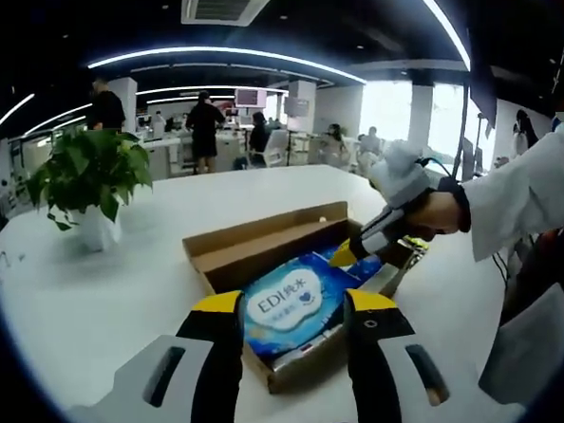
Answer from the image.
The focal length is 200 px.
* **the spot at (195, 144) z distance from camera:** 2.460 m
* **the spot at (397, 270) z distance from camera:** 0.272 m
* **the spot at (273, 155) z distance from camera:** 2.921 m
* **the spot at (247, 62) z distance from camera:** 3.975 m
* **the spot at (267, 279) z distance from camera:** 0.283 m
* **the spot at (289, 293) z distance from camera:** 0.260 m
